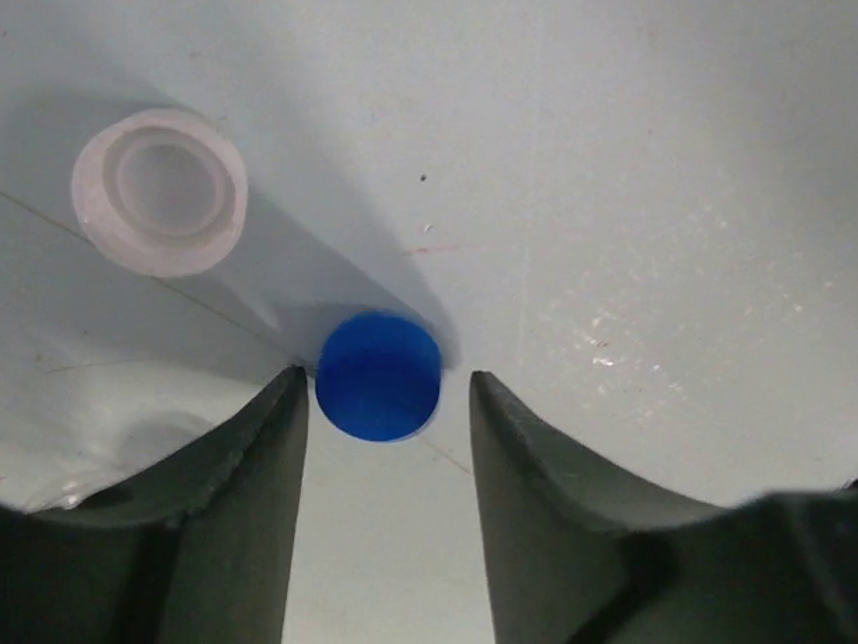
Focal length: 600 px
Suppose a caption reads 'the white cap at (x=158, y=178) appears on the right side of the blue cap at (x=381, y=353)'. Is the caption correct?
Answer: no
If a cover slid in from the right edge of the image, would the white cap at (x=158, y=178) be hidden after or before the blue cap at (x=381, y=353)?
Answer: after
